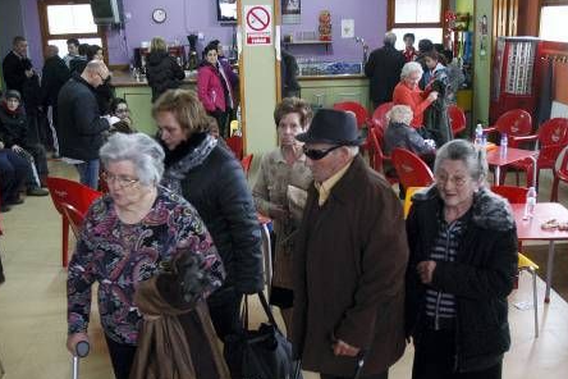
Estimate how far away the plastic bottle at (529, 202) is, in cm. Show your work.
Endpoints: (533, 186), (527, 219)
Actual size ≈ 21.6 cm
Size in the image = √((533 − 527)² + (219 − 186)²) = 34 px
Focal length ≈ 660 px
Depth = focal length × actual size / size in the image = 660 × 21.6 / 34 = 419.3 cm
